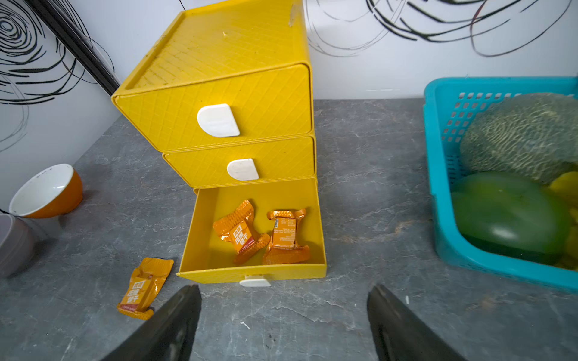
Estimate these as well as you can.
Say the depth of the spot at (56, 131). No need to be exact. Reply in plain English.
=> The camera sees the spot at (56, 131) at a depth of 55cm.
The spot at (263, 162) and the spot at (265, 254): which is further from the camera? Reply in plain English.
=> Measured from the camera, the farther of the spot at (263, 162) and the spot at (265, 254) is the spot at (265, 254).
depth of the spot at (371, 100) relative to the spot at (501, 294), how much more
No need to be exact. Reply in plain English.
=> Relative to the camera, the spot at (371, 100) is deeper than the spot at (501, 294) by 23cm.
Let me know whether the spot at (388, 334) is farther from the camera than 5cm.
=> yes
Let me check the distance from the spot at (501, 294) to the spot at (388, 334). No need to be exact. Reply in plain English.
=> Going straight from the spot at (501, 294) to the spot at (388, 334) covers 27cm.
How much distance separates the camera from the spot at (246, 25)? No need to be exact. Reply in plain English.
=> The z-distance from the camera to the spot at (246, 25) is 23cm.
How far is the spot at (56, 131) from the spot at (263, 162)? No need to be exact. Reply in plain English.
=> The estimated distance from the spot at (263, 162) to the spot at (56, 131) is 67cm.
